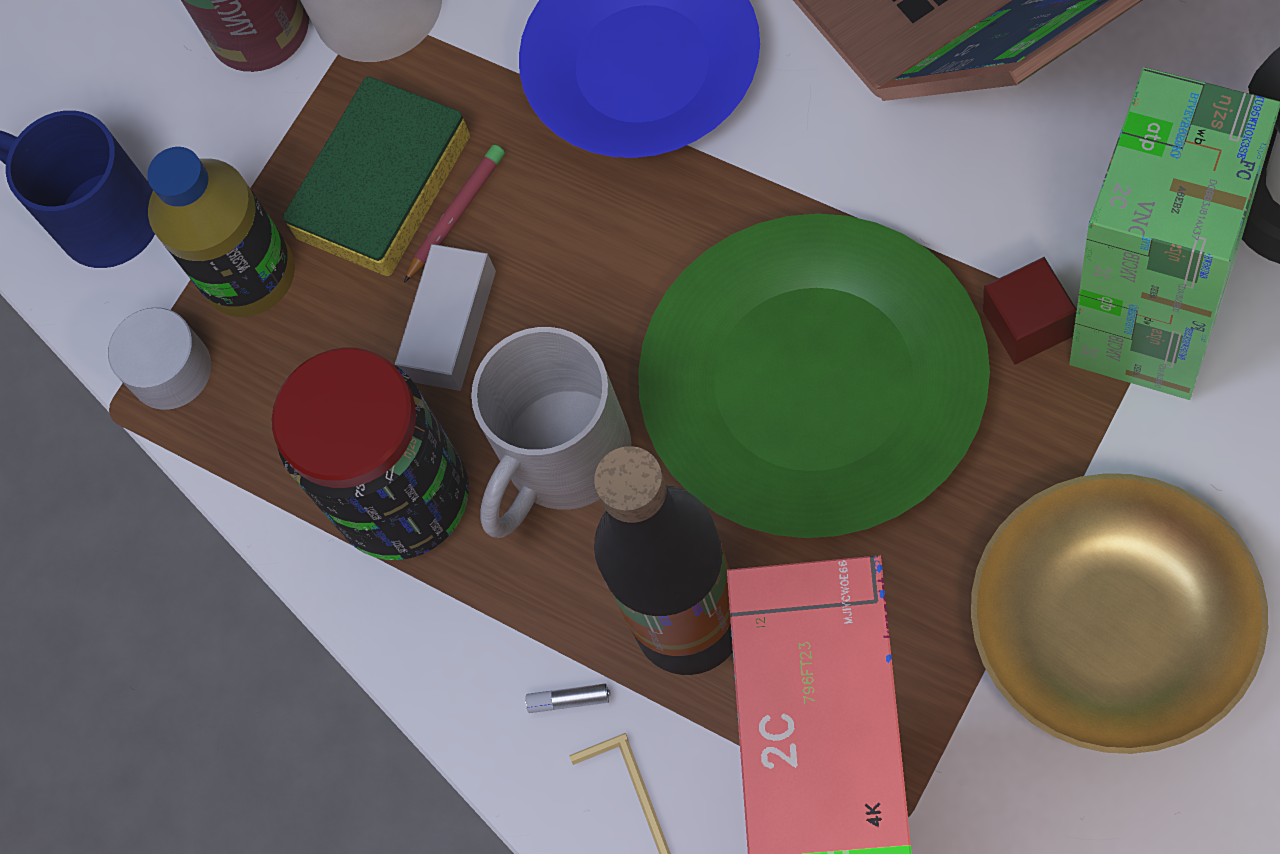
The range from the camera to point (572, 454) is 1094 millimeters.
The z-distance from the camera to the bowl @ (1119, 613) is 1097 millimeters.
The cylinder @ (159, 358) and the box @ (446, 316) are 166 millimeters apart.
